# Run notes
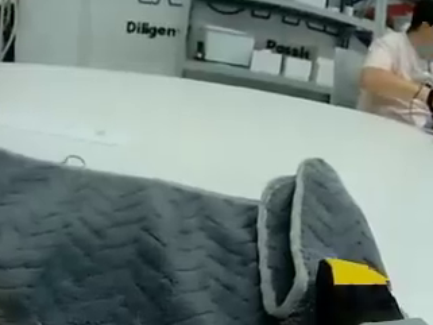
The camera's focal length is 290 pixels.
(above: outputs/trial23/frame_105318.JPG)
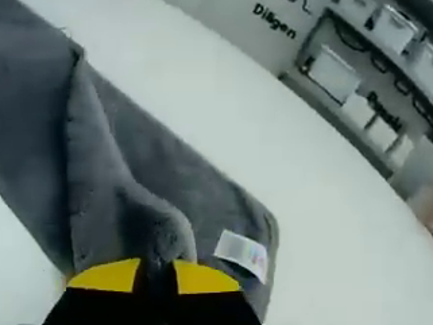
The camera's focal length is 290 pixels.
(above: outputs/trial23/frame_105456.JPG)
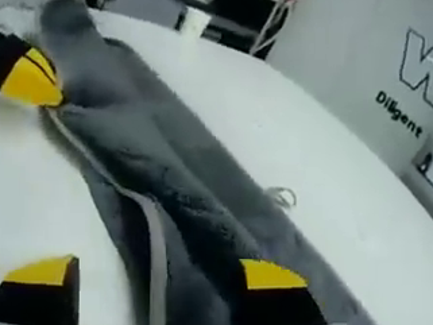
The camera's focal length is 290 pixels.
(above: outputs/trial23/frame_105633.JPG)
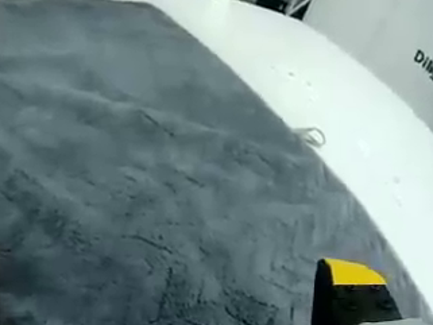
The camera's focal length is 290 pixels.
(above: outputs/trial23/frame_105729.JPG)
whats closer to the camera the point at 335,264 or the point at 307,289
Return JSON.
{"result": "point at 335,264"}
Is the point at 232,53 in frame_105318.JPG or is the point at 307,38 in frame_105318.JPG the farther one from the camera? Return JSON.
{"result": "point at 307,38 in frame_105318.JPG"}
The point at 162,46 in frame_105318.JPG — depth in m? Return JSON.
{"result_m": 2.45}
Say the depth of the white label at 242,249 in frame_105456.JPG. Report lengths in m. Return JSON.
{"result_m": 0.22}
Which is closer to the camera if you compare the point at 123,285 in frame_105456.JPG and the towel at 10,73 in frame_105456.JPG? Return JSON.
{"result": "point at 123,285 in frame_105456.JPG"}
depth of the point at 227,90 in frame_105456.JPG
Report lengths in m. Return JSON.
{"result_m": 0.51}
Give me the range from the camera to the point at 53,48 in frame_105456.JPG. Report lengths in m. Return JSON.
{"result_m": 0.27}
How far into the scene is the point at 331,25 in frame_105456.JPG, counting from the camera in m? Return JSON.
{"result_m": 2.19}
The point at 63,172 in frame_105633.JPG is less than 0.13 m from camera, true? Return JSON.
{"result": false}
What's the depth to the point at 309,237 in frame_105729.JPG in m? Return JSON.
{"result_m": 0.20}
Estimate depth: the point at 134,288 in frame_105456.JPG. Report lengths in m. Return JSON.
{"result_m": 0.08}
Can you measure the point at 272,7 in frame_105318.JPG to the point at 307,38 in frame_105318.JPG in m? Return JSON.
{"result_m": 0.45}
